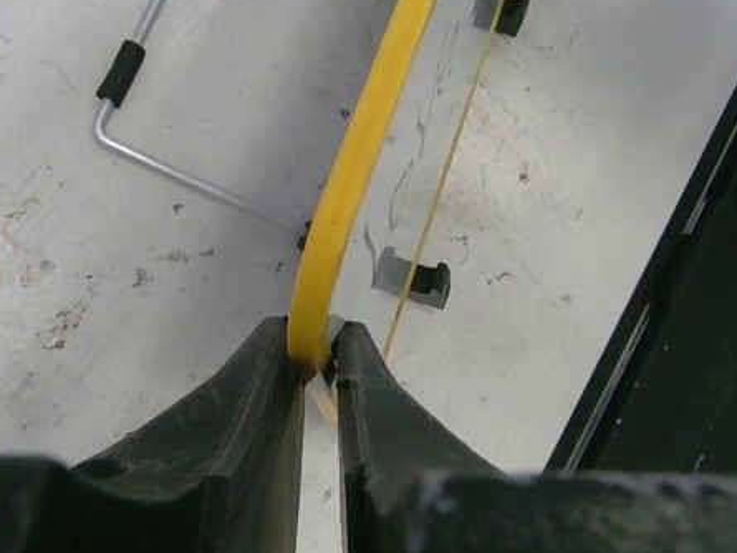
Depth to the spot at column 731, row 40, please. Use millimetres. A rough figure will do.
490 millimeters
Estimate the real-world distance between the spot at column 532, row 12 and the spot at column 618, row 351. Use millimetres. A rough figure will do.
197 millimeters
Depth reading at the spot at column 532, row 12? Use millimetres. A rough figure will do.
405 millimeters
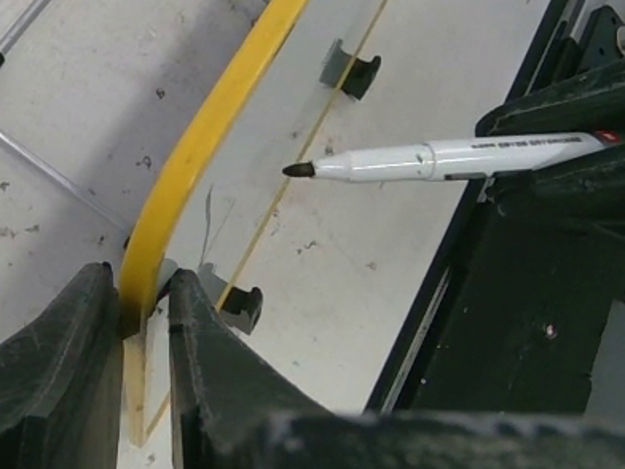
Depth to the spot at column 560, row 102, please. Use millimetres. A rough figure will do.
182 millimeters
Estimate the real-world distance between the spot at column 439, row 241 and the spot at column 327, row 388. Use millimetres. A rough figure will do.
126 millimeters
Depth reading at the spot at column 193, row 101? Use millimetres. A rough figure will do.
343 millimeters
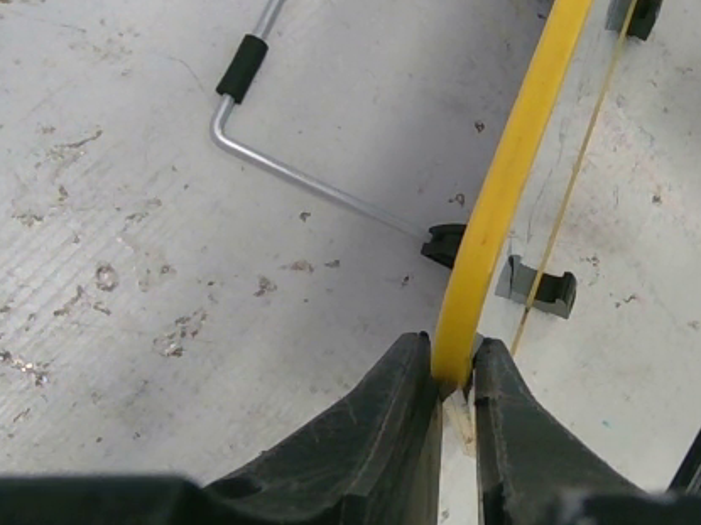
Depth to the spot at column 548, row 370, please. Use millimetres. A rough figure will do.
329 millimeters
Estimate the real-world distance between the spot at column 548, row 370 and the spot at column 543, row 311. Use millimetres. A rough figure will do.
28 millimeters
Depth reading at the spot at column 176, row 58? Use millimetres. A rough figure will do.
293 millimeters
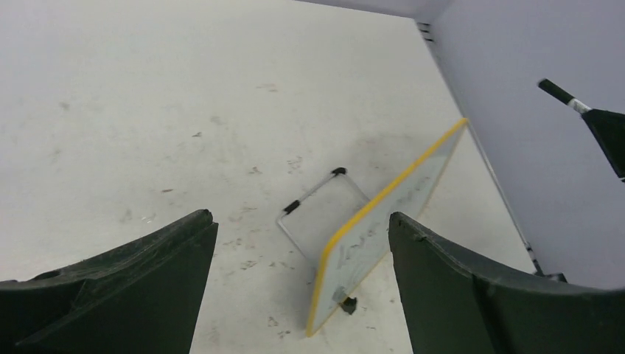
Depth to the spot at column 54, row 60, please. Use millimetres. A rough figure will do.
394 millimeters
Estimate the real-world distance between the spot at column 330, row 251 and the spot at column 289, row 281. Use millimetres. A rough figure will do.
195 millimeters
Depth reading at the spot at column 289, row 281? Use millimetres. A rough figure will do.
439 millimeters
